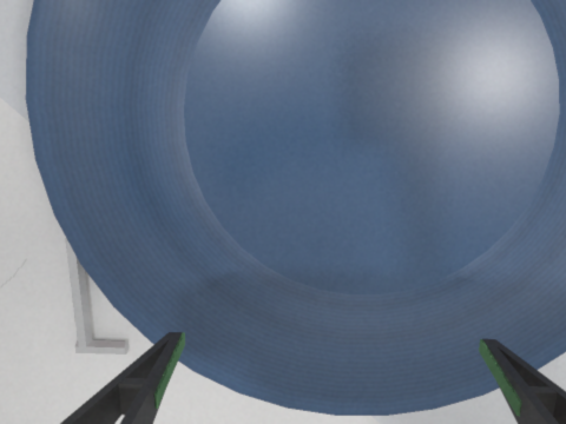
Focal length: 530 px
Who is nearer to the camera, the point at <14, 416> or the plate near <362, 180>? plate near <362, 180>
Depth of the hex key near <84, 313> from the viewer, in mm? 251
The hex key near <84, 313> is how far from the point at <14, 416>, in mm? 78
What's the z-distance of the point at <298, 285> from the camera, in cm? 24.1
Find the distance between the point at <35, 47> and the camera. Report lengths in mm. 198
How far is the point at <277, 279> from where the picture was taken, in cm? 24.0
